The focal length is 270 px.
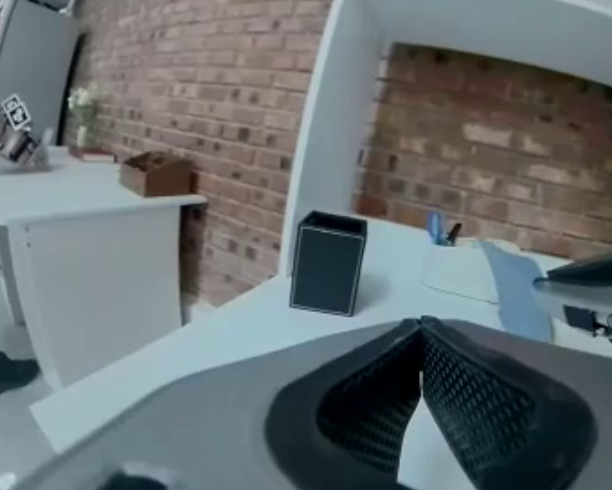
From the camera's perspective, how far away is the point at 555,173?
1.396ft

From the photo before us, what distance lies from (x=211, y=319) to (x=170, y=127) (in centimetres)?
92.4

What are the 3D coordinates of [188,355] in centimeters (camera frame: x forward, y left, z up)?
(28.0, 11.9, -10.9)

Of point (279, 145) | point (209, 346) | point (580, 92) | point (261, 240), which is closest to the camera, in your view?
point (209, 346)

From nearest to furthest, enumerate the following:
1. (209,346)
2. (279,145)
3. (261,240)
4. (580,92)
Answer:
(209,346) < (580,92) < (279,145) < (261,240)

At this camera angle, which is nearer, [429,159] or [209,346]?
[209,346]

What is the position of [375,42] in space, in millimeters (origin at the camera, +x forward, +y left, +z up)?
(447, -114, 410)

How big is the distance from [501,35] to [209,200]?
3.096 ft

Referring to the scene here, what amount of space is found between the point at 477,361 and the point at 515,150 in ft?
2.028

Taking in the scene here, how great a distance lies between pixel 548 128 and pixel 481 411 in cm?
66.4

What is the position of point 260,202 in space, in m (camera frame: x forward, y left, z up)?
(0.841, 0.139, 0.122)

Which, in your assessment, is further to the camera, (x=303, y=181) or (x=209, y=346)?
(x=303, y=181)

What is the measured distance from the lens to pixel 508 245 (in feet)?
1.411

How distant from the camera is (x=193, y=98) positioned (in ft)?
2.989

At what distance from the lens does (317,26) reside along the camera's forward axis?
63.0cm

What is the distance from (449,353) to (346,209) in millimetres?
546

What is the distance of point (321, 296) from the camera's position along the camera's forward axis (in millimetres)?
370

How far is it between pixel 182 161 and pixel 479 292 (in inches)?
35.89

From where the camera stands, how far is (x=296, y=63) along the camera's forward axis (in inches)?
27.08

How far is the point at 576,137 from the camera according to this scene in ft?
1.231

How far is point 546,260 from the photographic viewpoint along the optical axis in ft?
1.408

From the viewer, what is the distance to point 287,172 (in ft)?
2.533

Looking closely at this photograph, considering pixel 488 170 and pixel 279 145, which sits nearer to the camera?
pixel 488 170
